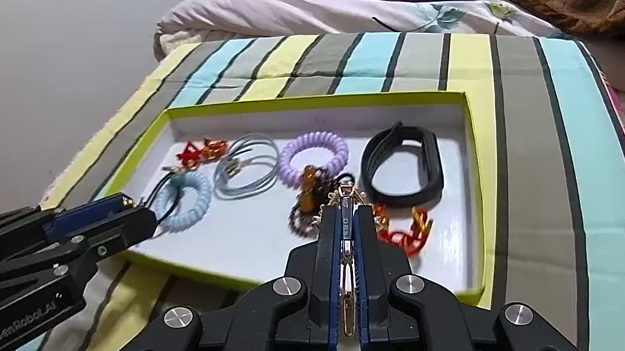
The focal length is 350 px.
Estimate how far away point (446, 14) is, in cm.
49.3
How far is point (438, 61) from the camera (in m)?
0.33
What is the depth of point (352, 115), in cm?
27.5
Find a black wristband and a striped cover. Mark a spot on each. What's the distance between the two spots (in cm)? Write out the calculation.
Black wristband: at (381, 146), depth ~ 24.5 cm
Striped cover: at (573, 230), depth ~ 17.5 cm
Gap across the image ~ 12.6 cm
Depth gap = 24.5 - 17.5 = 7.0 cm
Total distance = sqrt(gap across the image**2 + depth gap**2) = sqrt(12.6**2 + 7.0**2) = 14.4 cm
